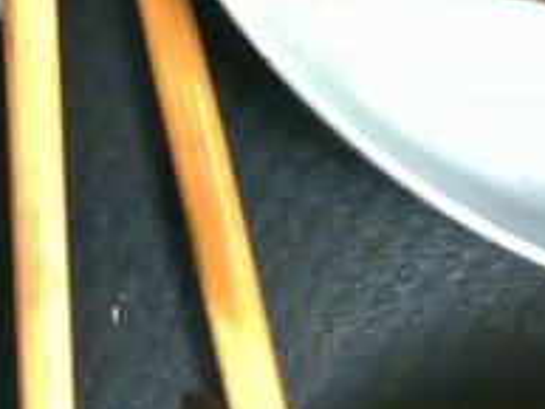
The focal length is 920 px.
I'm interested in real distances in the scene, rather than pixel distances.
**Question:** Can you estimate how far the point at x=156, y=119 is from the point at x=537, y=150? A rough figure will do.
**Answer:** About 2 inches

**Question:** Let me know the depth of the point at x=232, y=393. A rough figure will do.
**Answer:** About 5 inches

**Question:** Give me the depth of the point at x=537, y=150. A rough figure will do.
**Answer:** About 5 inches

